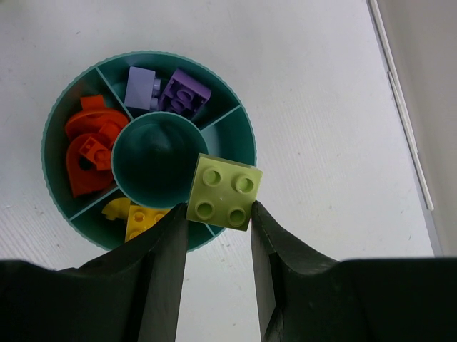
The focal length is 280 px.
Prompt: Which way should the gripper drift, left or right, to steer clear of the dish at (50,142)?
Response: Right.

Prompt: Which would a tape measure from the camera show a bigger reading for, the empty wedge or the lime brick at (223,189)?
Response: The empty wedge.

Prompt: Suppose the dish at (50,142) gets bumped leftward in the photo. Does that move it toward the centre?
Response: No.

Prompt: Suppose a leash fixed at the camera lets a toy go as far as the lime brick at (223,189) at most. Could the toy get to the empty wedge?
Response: No.

